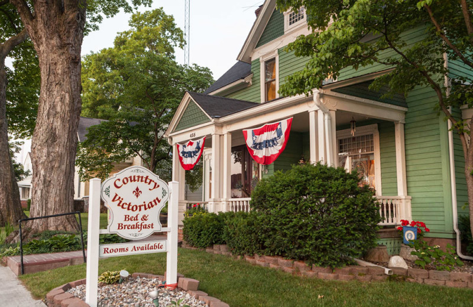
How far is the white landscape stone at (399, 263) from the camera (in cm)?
675.0
